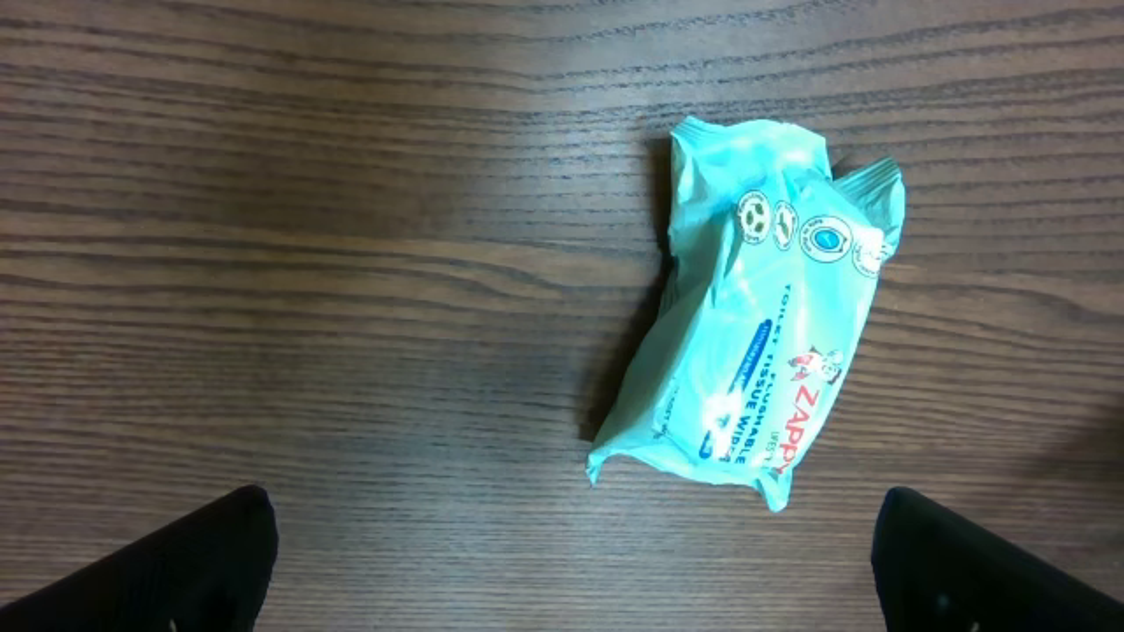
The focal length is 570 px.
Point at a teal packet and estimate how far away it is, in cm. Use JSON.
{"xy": [785, 236], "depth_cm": 15.8}
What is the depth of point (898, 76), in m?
0.18
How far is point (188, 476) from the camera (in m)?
0.20
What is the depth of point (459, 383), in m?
0.20
